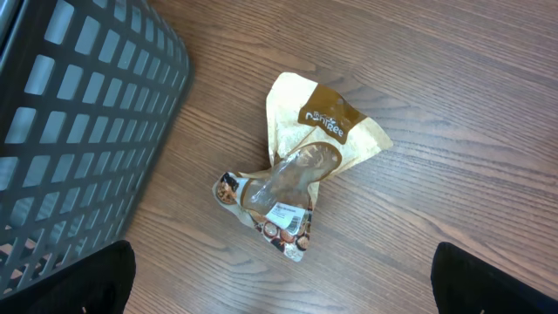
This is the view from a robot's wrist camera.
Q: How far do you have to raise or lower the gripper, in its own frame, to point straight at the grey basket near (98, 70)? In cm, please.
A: Up by 3.5 centimeters
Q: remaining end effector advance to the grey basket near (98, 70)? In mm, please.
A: 173 millimeters
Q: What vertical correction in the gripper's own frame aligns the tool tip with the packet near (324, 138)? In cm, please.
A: Down by 5.0 centimeters
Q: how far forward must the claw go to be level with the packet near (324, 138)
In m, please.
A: 0.232 meters
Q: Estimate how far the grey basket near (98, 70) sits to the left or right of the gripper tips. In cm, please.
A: Left by 15.3 centimeters
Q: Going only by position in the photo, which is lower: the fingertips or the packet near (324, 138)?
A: The fingertips
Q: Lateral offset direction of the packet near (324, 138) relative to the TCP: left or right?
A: Right
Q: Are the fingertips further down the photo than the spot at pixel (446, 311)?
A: No
